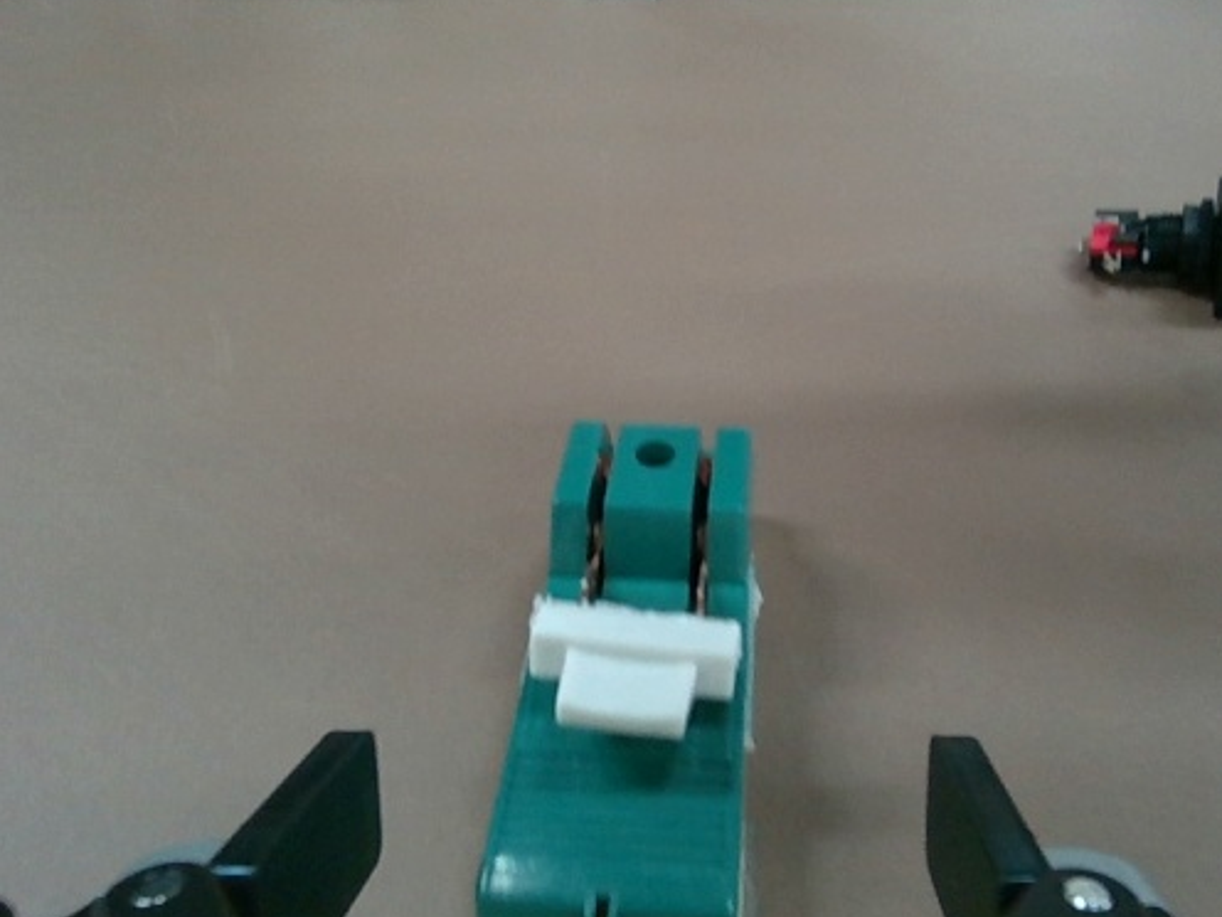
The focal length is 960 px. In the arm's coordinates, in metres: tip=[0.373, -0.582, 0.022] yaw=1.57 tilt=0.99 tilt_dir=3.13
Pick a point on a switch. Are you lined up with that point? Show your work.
Switch: pixel (631, 750)
Where the gripper would land if lowered vertically: (652, 791)
Offset right in the picture: about -0.004 m
Offset up in the picture: about 0.008 m
Picture right, in the arm's axes = (cos(yaw), sin(yaw)) = (cos(1.57), sin(1.57)) = (0.001, 1.000)
Picture up, in the arm's axes = (-sin(yaw), cos(yaw)) = (-1.000, 0.001)
Move = offset right * picture right + offset up * picture up = -0.004 * (0.001, 1.000) + 0.008 * (-1.000, 0.001) = (-0.008, -0.004) m
Target = tip + move = (0.373, -0.582) + (-0.008, -0.004) = (0.365, -0.586) m
Distance to move = sqrt((-0.008)^2 + (-0.004)^2) = 0.009 m
Lined up (within 0.02 m)? 0.009 < 0.02, so yes
